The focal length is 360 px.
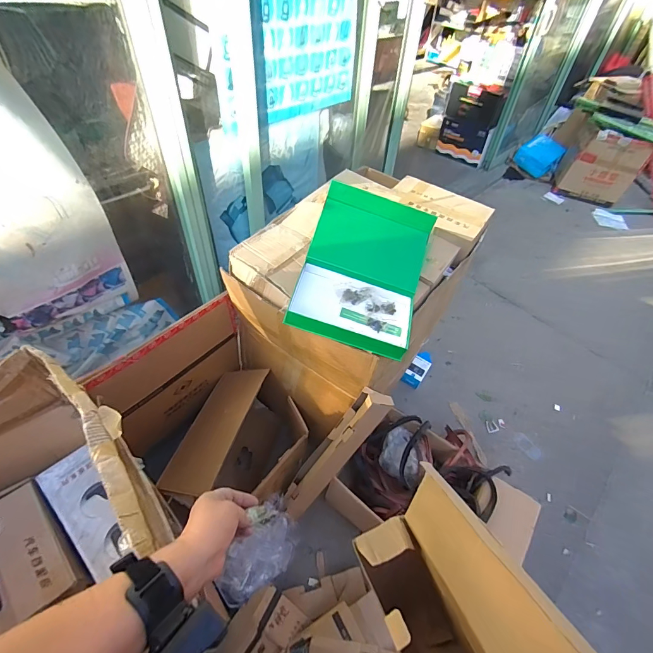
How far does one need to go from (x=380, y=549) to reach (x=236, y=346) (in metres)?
0.86

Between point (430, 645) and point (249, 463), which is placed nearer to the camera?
point (430, 645)

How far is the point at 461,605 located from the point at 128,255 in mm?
1375

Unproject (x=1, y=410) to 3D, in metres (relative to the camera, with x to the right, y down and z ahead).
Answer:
(-0.583, 0.150, 0.654)

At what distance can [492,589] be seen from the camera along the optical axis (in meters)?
0.45

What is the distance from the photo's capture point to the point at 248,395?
3.732 feet

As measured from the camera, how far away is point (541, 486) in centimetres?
139.5

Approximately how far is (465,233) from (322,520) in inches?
40.93

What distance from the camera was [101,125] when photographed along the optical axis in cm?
93.0

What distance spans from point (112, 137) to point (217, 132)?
0.33 m

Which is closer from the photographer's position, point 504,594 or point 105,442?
point 504,594

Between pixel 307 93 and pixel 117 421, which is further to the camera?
pixel 307 93

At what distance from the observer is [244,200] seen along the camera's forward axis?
140.2 cm

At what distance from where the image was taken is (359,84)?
1511mm

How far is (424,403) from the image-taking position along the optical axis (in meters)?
1.57

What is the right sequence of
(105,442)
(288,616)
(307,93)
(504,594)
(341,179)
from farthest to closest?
(307,93)
(341,179)
(288,616)
(105,442)
(504,594)

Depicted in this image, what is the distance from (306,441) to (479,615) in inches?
28.86

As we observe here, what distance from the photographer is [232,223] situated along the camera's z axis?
1420 millimetres

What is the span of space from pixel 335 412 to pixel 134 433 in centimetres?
57.6

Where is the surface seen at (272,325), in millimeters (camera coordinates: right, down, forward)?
(-149, -3, 1009)

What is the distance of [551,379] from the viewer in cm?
169.0

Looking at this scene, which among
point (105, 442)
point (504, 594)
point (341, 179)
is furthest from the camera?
point (341, 179)

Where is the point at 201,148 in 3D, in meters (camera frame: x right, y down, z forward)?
(-0.394, -0.564, 1.153)
